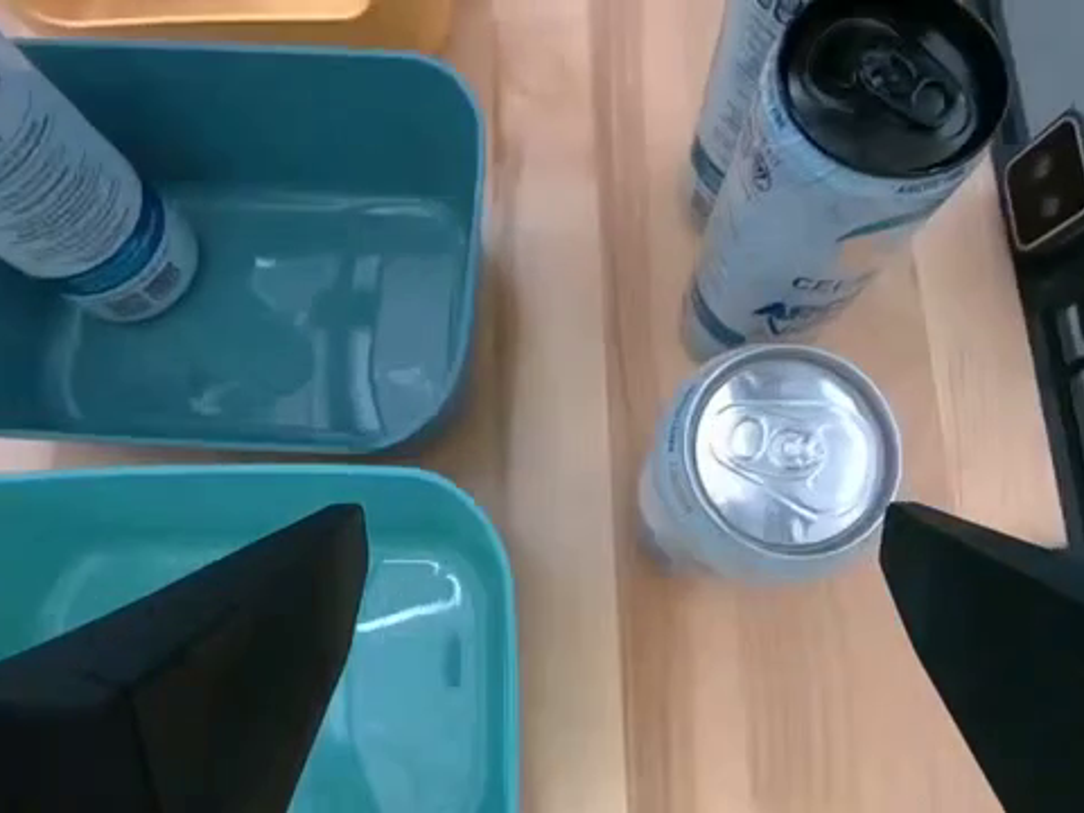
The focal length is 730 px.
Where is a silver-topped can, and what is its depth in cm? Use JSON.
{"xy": [780, 452], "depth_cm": 18.0}
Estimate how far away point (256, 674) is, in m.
0.08
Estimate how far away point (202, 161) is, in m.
0.31
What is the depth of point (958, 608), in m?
0.09
